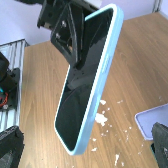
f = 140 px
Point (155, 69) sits 483 mm from the camera.
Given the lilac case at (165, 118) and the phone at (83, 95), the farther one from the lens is the lilac case.
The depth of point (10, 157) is 82 mm.
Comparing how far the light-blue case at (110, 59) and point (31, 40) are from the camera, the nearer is the light-blue case at (110, 59).
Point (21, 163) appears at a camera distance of 367 mm.
